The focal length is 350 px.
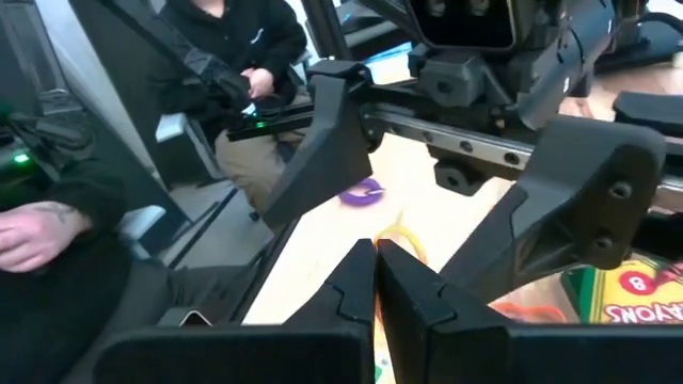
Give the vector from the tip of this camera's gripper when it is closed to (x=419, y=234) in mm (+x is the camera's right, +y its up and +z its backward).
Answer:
(58, -23, -219)

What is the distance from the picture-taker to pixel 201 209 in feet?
7.34

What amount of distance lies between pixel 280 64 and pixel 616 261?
1.38m

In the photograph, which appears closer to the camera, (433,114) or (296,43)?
(433,114)

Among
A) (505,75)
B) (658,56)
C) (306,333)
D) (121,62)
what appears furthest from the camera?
(121,62)

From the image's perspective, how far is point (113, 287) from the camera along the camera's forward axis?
0.58m

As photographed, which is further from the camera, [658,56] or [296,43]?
[296,43]

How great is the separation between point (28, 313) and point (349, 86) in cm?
59.0

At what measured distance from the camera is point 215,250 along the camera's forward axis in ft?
6.00

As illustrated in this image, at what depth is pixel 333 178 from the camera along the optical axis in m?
0.18

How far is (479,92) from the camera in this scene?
0.14 m

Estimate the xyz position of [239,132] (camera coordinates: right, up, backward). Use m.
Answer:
(-0.216, 0.115, -0.682)

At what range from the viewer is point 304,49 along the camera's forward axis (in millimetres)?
1442

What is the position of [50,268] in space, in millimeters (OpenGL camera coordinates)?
(-456, -119, -518)

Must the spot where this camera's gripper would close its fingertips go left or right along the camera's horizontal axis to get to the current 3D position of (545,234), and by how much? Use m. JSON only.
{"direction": "right", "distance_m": 0.060}

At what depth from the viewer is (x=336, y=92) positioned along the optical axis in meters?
0.17

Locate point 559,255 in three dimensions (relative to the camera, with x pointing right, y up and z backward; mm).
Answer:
(76, -23, -122)

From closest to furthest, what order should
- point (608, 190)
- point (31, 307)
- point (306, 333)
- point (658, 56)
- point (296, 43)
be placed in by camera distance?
point (306, 333)
point (608, 190)
point (658, 56)
point (31, 307)
point (296, 43)

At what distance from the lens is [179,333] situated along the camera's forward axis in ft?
0.11

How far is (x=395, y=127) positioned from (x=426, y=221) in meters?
0.18

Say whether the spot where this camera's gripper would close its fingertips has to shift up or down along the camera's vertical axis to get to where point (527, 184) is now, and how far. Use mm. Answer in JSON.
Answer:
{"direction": "up", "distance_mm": 21}

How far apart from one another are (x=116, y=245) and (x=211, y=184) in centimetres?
192.7

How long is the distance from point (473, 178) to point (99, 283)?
0.64 m

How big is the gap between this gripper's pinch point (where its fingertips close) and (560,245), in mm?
67

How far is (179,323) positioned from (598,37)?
33.3cm

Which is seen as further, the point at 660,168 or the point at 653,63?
the point at 653,63

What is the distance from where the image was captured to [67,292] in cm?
52.0
